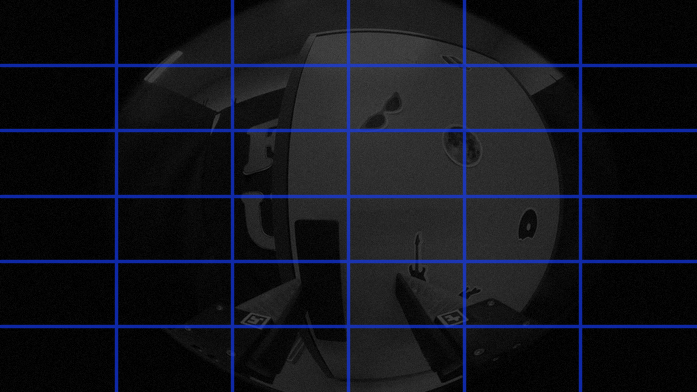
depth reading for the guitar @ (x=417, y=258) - 13.4 cm
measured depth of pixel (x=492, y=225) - 13.1 cm
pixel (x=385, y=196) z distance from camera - 13.6 cm
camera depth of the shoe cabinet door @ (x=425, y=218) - 13.4 cm
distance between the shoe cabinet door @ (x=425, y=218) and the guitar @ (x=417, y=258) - 3.9 cm
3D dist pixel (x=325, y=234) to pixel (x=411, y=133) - 11.6 cm
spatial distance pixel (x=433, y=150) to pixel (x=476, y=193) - 5.8 cm
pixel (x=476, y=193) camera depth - 13.2 cm
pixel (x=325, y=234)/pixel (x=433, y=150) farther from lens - pixel (x=433, y=150)
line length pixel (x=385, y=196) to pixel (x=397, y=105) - 9.8 cm
